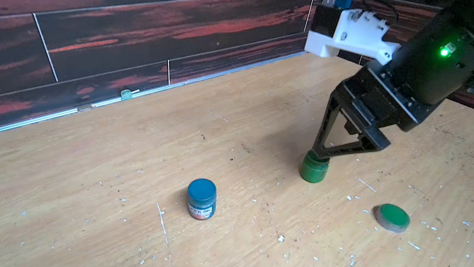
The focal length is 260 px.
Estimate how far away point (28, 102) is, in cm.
46.1
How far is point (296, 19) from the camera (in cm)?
71.6
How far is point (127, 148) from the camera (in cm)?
40.1
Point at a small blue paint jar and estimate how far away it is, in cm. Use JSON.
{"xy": [202, 188], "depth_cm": 29.4}
